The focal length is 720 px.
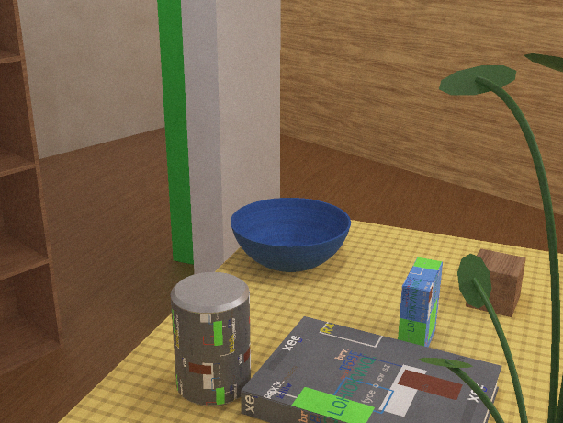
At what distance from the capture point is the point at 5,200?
2324 mm

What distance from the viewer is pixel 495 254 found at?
2.855 feet

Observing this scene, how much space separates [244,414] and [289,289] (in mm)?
244

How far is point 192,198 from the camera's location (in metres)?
2.11

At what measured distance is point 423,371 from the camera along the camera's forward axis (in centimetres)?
69.8

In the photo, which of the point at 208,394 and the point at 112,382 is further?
the point at 112,382

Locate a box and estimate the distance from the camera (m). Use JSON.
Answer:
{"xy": [420, 302], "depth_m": 0.733}

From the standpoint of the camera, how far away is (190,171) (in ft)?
6.82

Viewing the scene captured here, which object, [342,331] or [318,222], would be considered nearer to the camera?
[342,331]

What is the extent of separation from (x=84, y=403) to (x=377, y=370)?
28.5cm

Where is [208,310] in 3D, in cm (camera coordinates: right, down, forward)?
(-6.5, 8.8, 64.6)

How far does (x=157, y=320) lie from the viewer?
2505 mm

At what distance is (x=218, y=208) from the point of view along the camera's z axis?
209.0 cm

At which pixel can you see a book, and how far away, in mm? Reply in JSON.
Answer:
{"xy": [365, 383], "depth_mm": 681}

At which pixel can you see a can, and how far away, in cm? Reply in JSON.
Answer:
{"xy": [211, 337], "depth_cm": 65.6}

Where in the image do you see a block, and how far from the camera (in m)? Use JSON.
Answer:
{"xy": [502, 280], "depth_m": 0.828}

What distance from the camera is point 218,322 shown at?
0.65m

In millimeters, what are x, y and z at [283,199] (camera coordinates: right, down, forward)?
(3, -18, 1020)

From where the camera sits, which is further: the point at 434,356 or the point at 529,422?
the point at 434,356

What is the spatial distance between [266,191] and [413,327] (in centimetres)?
166.6

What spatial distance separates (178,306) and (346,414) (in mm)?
178
